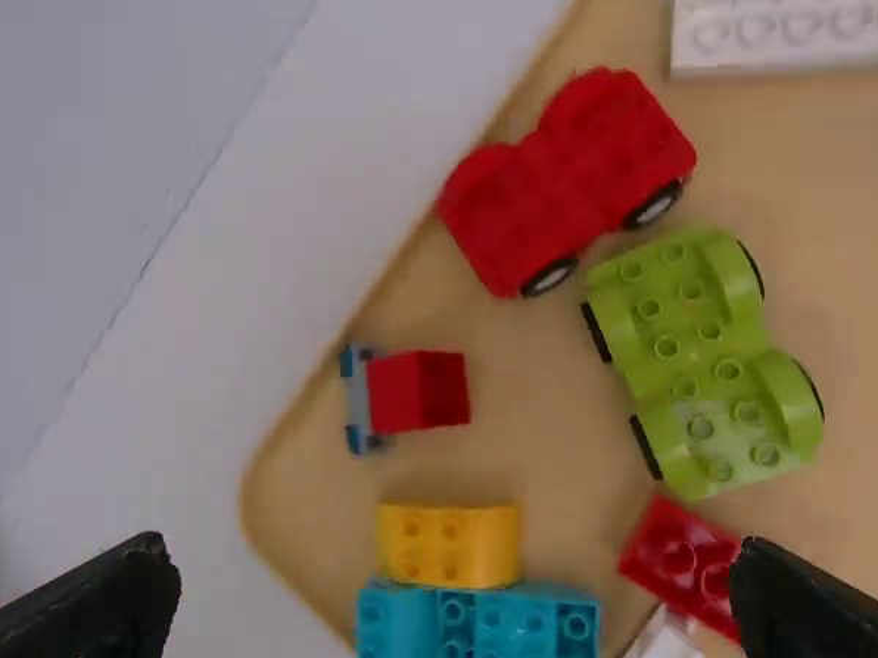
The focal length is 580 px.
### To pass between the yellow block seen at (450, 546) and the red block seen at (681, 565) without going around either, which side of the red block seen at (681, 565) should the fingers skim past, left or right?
Left.

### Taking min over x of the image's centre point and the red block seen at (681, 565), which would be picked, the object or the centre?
The centre.

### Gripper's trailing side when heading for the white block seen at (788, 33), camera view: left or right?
Left.

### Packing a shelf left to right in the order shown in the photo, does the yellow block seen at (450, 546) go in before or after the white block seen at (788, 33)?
Before.

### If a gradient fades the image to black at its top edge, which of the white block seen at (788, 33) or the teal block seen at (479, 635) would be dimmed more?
The white block.

